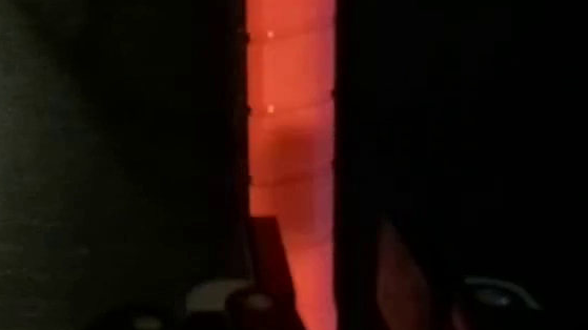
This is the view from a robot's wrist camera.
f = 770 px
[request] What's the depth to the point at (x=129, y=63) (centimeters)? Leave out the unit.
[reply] 22.3
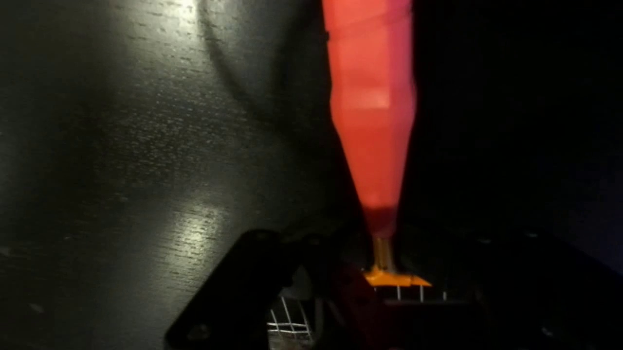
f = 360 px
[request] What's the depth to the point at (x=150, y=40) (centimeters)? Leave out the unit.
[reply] 15.6
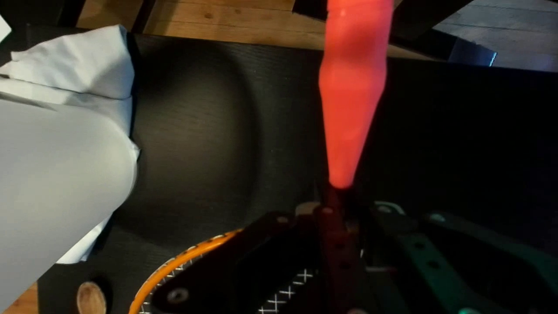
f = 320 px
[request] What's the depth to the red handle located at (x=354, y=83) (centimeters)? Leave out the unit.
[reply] 13.1
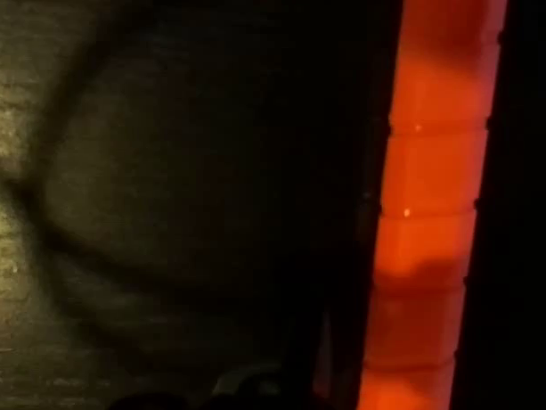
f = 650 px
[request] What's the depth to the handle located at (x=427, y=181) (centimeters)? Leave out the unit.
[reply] 14.5
